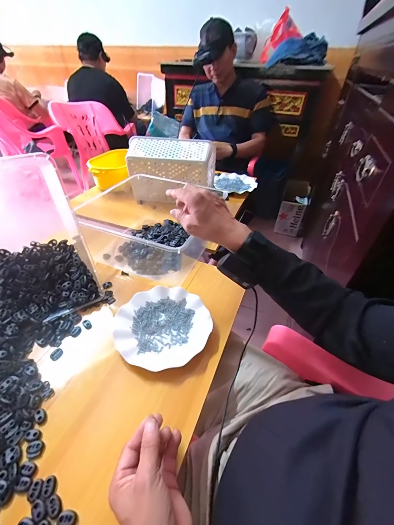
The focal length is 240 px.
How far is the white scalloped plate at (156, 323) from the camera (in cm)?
47.5
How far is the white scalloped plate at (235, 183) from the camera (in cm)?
102.0
